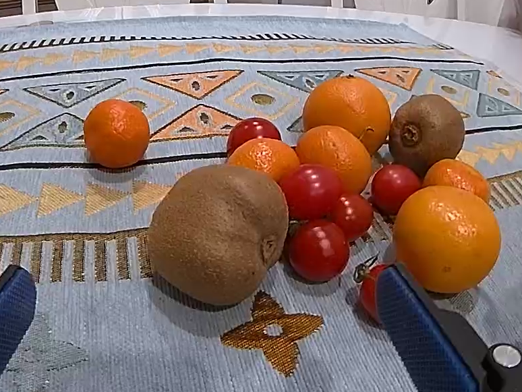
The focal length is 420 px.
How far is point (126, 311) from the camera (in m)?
0.168
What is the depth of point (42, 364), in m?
0.142
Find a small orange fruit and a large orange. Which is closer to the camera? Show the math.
Small orange fruit: at (114, 129), depth ≈ 23.1 cm
Large orange: at (447, 239), depth ≈ 16.0 cm
Depths: 16.0 < 23.1
Closer: large orange
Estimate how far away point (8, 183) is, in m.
0.228
